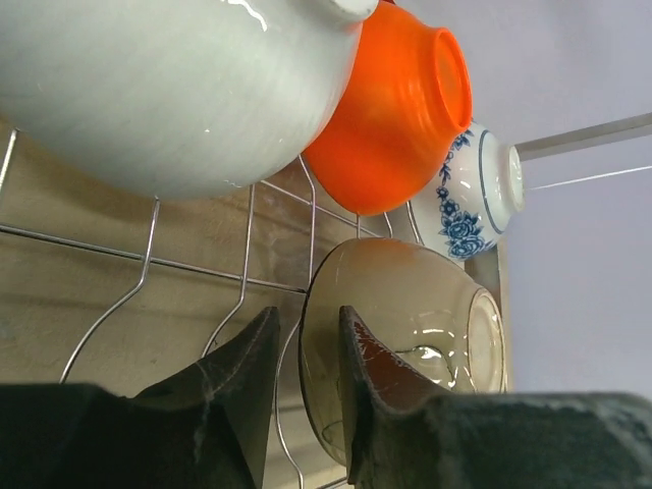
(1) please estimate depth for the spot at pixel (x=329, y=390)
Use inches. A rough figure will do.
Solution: 6 inches
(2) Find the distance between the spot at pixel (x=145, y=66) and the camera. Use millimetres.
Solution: 82 millimetres
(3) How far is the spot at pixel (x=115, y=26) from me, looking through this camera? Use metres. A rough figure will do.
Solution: 0.08 metres
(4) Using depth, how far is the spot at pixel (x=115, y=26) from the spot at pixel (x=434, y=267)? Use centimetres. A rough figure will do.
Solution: 14 centimetres
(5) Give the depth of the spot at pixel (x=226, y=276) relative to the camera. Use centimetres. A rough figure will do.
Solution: 20 centimetres
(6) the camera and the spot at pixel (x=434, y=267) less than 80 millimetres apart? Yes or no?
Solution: No
